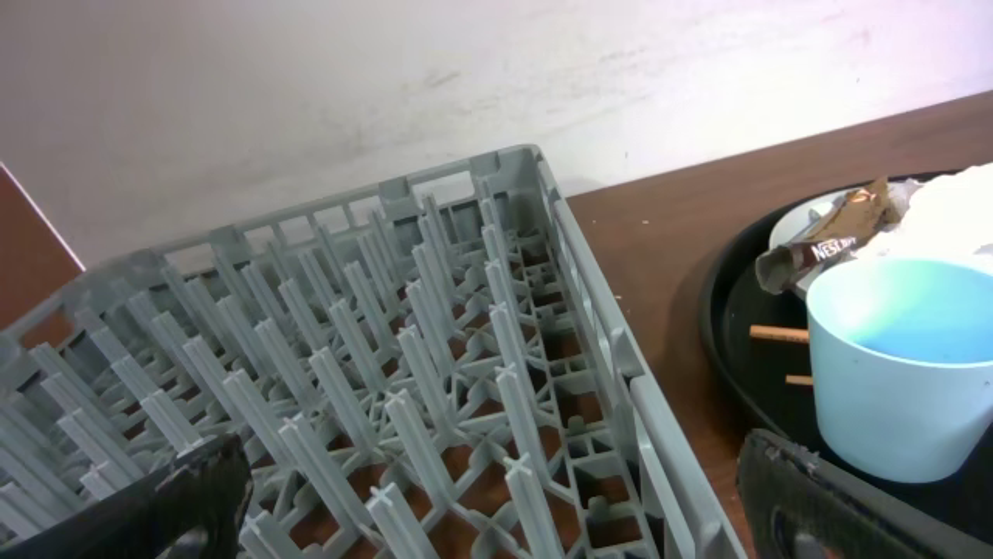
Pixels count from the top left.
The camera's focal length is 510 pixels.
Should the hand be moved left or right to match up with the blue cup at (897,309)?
right
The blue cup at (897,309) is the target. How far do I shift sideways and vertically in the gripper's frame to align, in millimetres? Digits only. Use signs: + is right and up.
(191, -45)
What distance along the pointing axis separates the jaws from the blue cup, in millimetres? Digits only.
137
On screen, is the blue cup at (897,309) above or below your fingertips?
above
